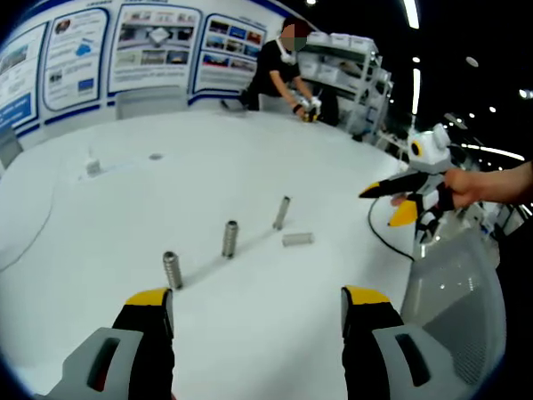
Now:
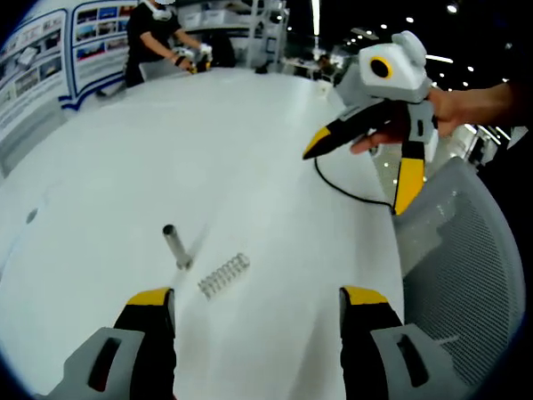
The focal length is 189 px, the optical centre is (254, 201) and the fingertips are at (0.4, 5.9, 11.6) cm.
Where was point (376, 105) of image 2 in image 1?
[413, 175]
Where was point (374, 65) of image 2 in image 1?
[412, 146]
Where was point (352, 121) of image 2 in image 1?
[395, 182]
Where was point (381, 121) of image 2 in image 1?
[415, 187]
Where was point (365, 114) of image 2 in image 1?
[405, 179]
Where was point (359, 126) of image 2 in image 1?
[399, 187]
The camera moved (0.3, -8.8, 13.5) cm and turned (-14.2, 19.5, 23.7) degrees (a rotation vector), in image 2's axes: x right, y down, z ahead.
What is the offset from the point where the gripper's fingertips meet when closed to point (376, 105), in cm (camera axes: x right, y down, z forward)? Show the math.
In image 1: (413, 175)
Lens distortion: too large to triangulate
Depth by eye ≈ 16.4 cm
Right of the camera ≈ 14.2 cm
Down from the camera ≈ -11.2 cm
From the fingertips = (right, down, depth) - fingertips = (14.2, -11.2, 16.4) - (0.4, 5.9, 11.6) = (13.8, -17.1, 4.8) cm
Between the fingers? no
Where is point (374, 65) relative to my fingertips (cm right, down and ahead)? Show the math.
In image 1: (412, 146)
Lens distortion: too large to triangulate
Depth by eye ≈ 12.5 cm
Right of the camera ≈ 12.2 cm
Down from the camera ≈ -13.9 cm
From the fingertips = (right, down, depth) - fingertips = (12.2, -13.9, 12.5) - (0.4, 5.9, 11.6) = (11.8, -19.8, 0.9) cm
Between the fingers? no
